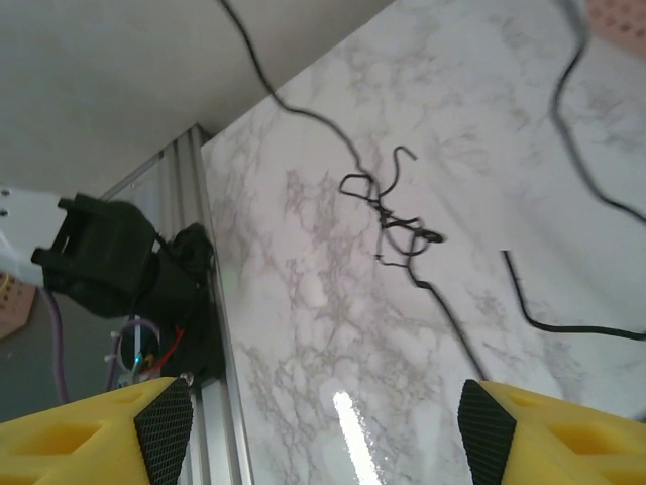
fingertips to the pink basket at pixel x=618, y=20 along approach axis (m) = 0.27
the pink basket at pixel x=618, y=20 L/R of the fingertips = right
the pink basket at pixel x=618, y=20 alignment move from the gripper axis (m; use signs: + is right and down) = (0.22, -0.09)
